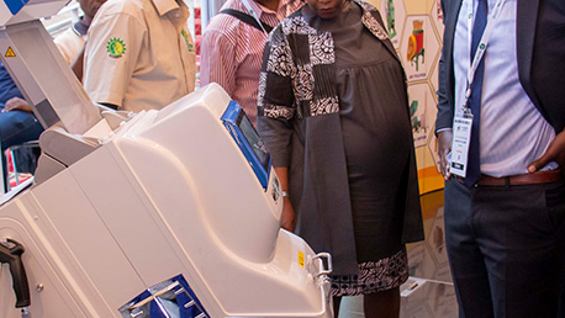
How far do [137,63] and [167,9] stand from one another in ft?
0.68

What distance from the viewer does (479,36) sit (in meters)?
1.84

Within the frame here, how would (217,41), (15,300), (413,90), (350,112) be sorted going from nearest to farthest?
(15,300), (350,112), (217,41), (413,90)

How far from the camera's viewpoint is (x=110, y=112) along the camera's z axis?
166 cm

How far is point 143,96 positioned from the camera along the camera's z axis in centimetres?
233

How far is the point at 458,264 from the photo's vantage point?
1964mm

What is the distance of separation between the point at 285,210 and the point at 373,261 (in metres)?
0.31

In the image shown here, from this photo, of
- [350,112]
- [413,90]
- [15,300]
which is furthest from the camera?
[413,90]

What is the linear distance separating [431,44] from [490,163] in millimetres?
3622

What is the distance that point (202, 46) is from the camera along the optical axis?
258 centimetres

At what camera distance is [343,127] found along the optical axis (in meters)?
2.16

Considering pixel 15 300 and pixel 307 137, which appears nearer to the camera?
pixel 15 300

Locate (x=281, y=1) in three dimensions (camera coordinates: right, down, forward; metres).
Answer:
(0.00, -0.60, 2.78)

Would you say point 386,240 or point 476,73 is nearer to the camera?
point 476,73

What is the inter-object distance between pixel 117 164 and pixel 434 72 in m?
4.38

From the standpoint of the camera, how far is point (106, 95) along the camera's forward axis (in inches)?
85.9

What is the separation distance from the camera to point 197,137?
51.4 inches

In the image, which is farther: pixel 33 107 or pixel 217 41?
pixel 217 41

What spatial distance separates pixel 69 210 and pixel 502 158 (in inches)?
41.3

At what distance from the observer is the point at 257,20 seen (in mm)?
2624

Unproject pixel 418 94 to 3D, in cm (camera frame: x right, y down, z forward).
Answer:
(95, -45, 512)

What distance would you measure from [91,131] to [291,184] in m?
0.89

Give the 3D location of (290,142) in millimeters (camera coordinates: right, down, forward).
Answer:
(24, -51, 2242)
